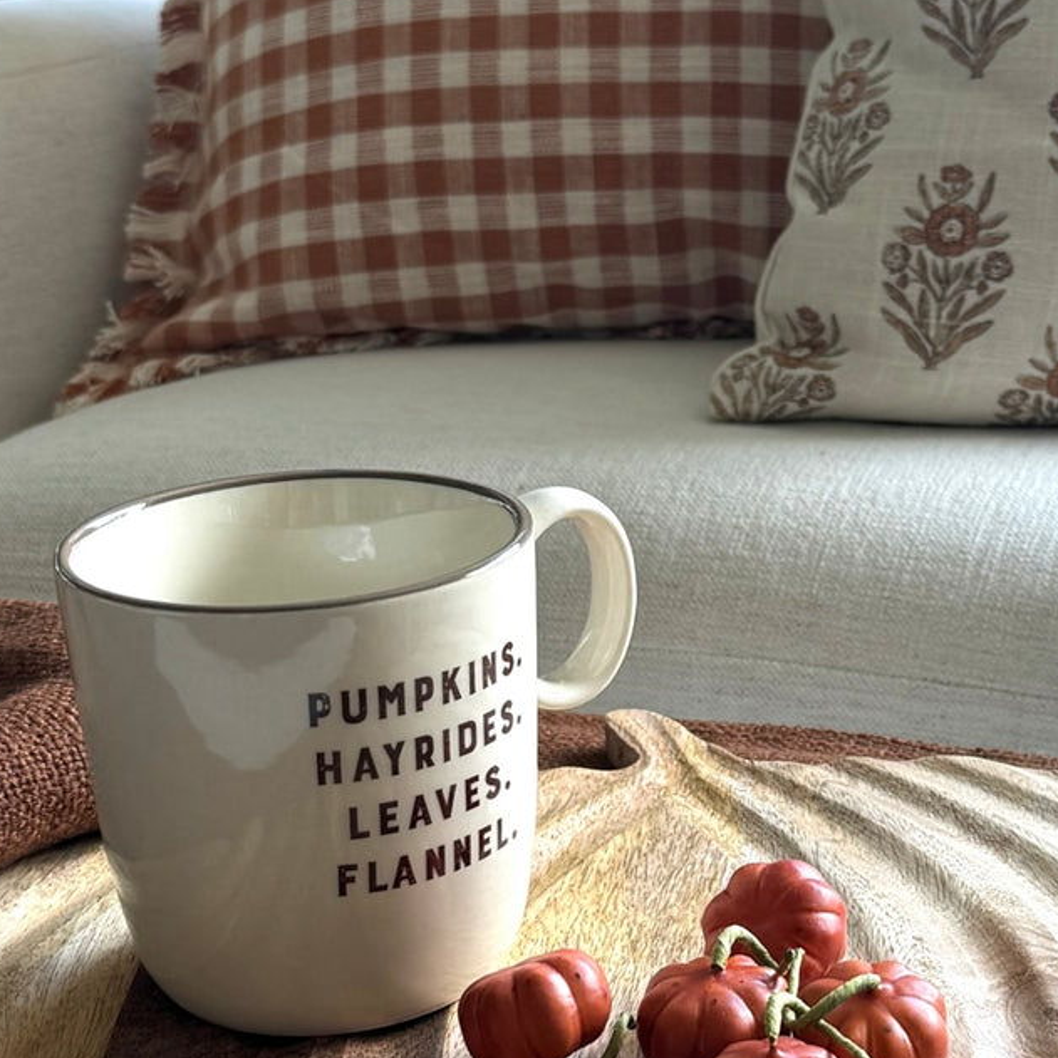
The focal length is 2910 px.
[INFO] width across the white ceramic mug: 0.089 m.
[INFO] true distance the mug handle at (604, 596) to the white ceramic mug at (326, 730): 0.098 m.
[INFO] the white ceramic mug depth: 0.535 m.
